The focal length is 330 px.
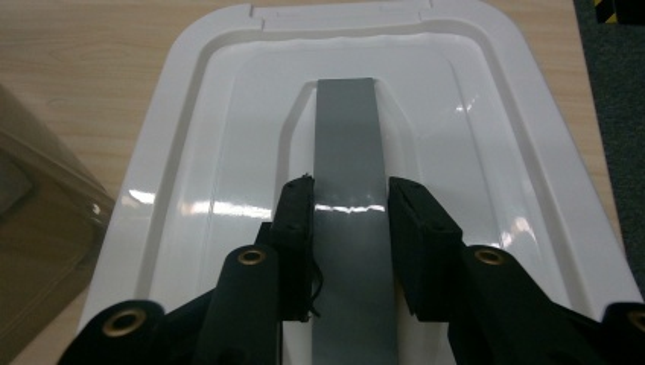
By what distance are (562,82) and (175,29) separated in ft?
0.803

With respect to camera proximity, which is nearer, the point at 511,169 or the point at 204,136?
the point at 511,169

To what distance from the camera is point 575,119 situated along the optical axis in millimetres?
171

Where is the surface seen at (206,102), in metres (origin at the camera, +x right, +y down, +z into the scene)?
(-0.063, -0.043, 0.178)

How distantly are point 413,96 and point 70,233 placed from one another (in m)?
0.194

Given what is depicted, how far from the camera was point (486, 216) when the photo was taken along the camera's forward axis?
0.429ft

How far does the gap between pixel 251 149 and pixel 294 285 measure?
0.101 metres

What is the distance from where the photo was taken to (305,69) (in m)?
0.182

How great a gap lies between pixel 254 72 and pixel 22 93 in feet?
0.549

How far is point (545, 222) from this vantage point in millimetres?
119

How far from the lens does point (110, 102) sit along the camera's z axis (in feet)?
0.685

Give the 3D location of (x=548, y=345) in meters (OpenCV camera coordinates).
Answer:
(0.032, 0.023, 0.047)

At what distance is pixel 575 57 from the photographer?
186 millimetres

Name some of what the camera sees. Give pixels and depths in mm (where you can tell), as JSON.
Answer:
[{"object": "white plastic lid", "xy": [230, 152], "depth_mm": 164}, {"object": "raised grey handle strip", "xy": [346, 137]}]

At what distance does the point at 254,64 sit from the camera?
0.616 feet

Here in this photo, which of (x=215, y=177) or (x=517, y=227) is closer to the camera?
(x=517, y=227)

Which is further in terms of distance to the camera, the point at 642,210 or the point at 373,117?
the point at 642,210

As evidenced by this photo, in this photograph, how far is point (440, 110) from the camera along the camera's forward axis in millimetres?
165
